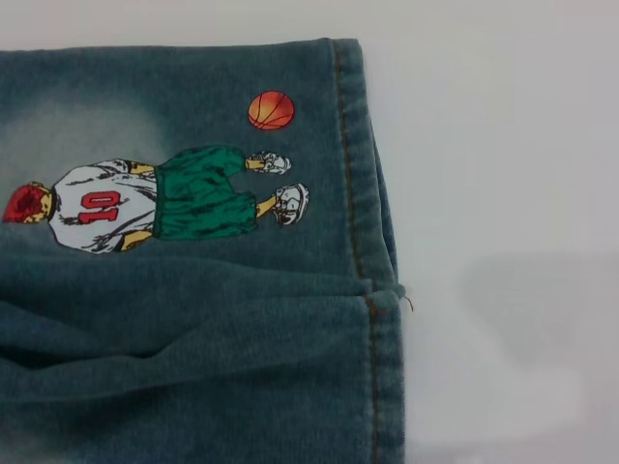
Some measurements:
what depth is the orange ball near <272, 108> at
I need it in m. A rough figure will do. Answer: Somewhere near 0.34 metres.
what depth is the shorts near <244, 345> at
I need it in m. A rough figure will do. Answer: Somewhere near 0.27 metres.
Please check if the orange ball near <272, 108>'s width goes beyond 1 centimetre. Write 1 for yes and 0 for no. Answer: 1
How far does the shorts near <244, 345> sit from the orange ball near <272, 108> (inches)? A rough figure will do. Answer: It comes to 6 inches.
